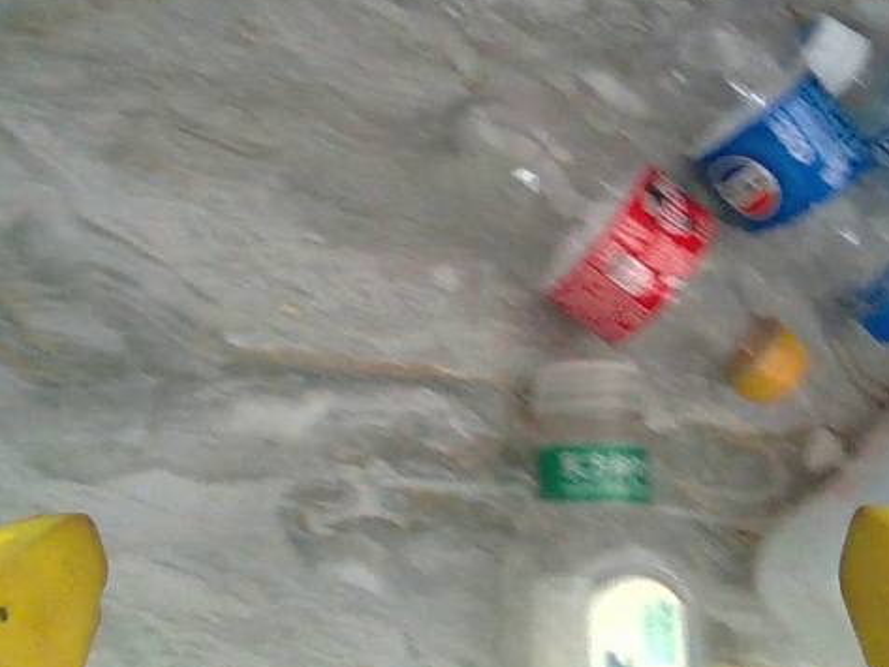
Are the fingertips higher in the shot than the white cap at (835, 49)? No
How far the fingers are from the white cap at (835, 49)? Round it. About 0.28 meters
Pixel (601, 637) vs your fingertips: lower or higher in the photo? Lower
